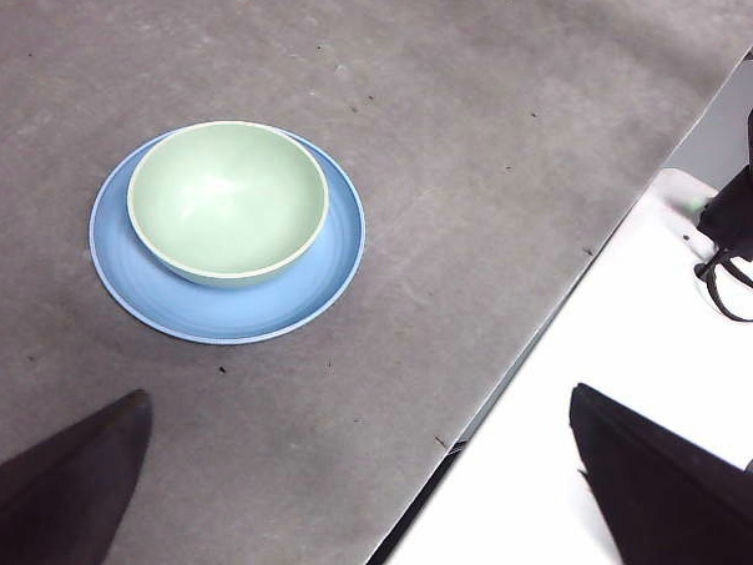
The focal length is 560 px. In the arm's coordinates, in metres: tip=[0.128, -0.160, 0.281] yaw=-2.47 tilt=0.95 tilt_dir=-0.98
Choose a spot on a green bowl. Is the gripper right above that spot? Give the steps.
Green bowl: at (227, 197)
Spot straight below the gripper: (319, 561)
Gap right in the picture ≈ -0.085 m
Gap up in the picture ≈ 0.262 m
Picture right, in the arm's axes = (cos(yaw), sin(yaw)) = (cos(-2.47), sin(-2.47)) = (-0.783, -0.622)
Picture up, in the arm's axes = (-sin(yaw), cos(yaw)) = (0.622, -0.783)
Move = gap right × picture right + gap up × picture up = -0.085 × (-0.783, -0.622) + 0.262 × (0.622, -0.783) = (0.230, -0.152) m
Target = tip + move = (0.128, -0.160) + (0.230, -0.152) = (0.358, -0.312) m
Distance to move = √(0.230² + (-0.152)²) = 0.276 m
Lined up (within 0.02 m)? 0.276 ≥ 0.02, so no
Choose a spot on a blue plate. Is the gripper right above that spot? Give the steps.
Blue plate: at (186, 309)
Spot straight below the gripper: (319, 561)
Gap right in the picture ≈ -0.102 m
Gap up in the picture ≈ 0.156 m
Picture right, in the arm's axes = (cos(yaw), sin(yaw)) = (cos(-2.47), sin(-2.47)) = (-0.783, -0.622)
Picture up, in the arm's axes = (-sin(yaw), cos(yaw)) = (0.622, -0.783)
Move = gap right × picture right + gap up × picture up = -0.102 × (-0.783, -0.622) + 0.156 × (0.622, -0.783) = (0.177, -0.059) m
Target = tip + move = (0.128, -0.160) + (0.177, -0.059) = (0.305, -0.219) m
Distance to move = √(0.177² + (-0.059)²) = 0.187 m
Lined up (within 0.02 m)? 0.187 ≥ 0.02, so no
